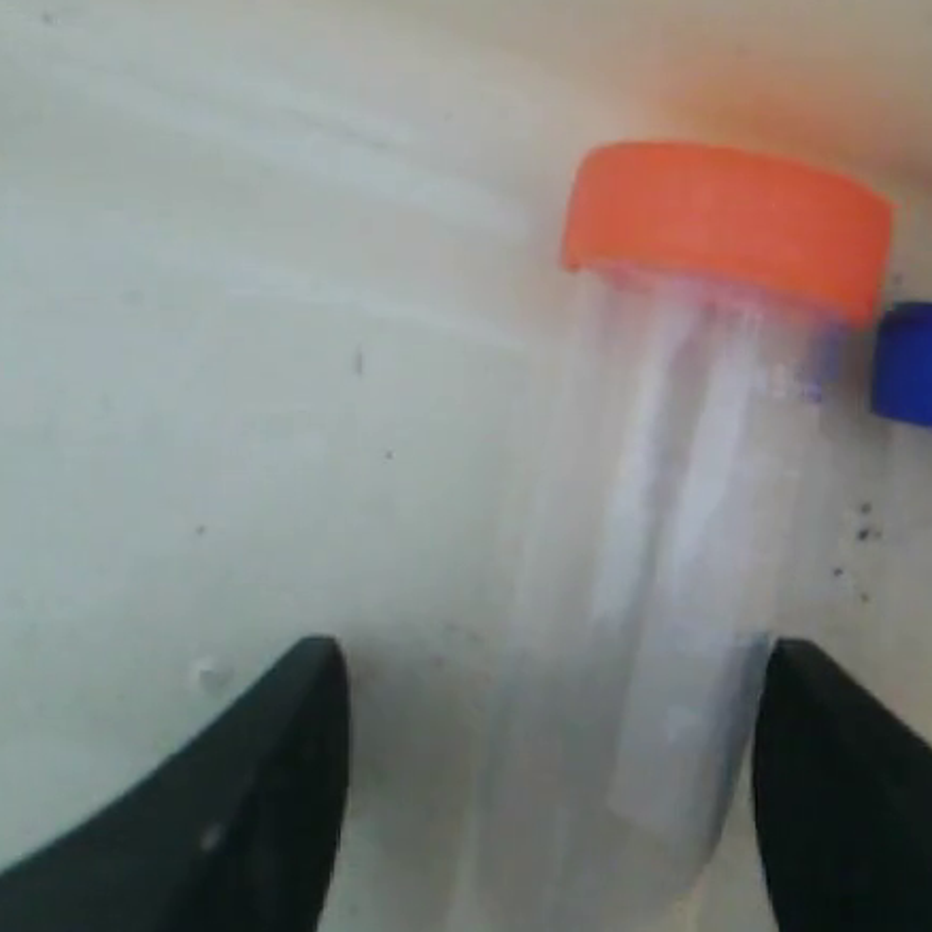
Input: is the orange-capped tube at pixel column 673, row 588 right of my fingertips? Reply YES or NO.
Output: YES
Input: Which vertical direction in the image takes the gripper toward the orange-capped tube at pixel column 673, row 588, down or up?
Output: Up
